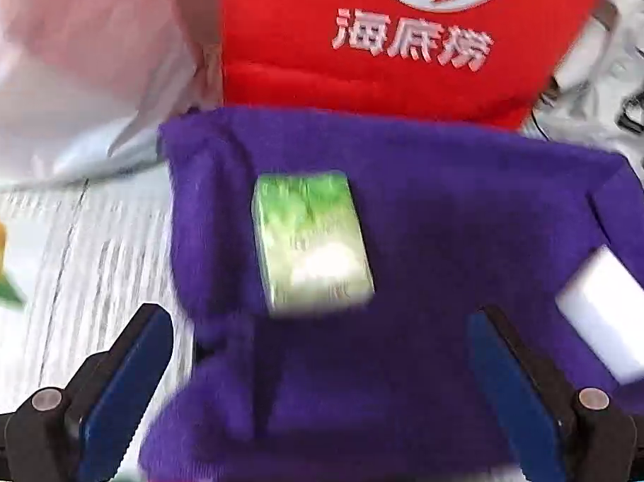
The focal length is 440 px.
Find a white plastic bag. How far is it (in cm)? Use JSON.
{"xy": [15, 42], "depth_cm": 13.1}
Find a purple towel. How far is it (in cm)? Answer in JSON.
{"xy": [470, 215], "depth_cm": 28.4}
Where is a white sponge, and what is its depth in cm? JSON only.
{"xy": [604, 304], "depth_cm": 22.9}
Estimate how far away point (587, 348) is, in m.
0.240
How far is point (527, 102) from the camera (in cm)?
28.7
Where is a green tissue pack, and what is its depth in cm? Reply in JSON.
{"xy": [306, 221], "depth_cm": 23.4}
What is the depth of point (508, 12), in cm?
22.3
